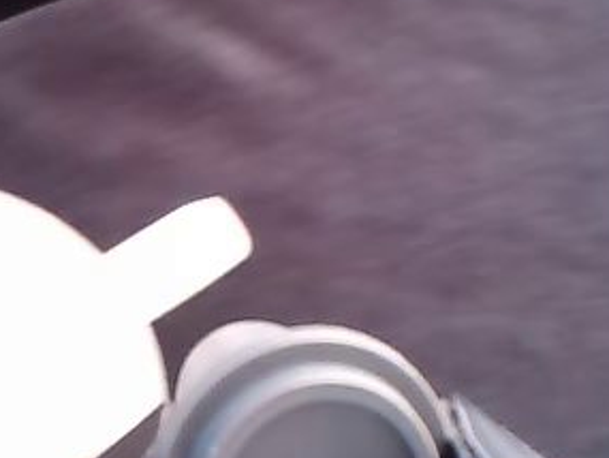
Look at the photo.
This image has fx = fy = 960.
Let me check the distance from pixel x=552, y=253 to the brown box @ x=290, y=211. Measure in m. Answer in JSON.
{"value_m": null}
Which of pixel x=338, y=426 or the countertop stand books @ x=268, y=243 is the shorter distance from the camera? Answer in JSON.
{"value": null}
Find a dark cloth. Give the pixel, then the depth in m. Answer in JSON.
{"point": [539, 120], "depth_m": 0.262}
